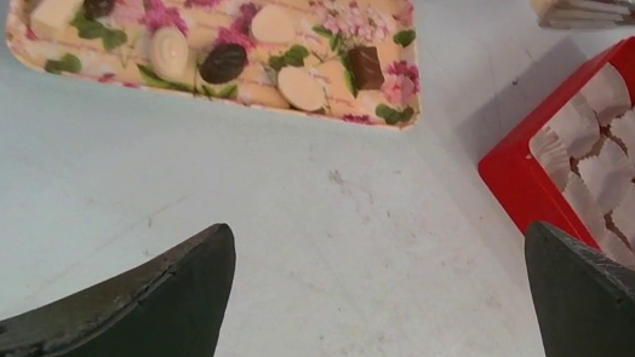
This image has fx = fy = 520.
### For a grab at the centre of this view, which way would the grab be too far relative to the red box at column 516, row 179, left or right?
left

### If I slice the image with a vertical cut through the gripper, which piece, left or right, would not contain the chocolate at column 223, row 64?
right

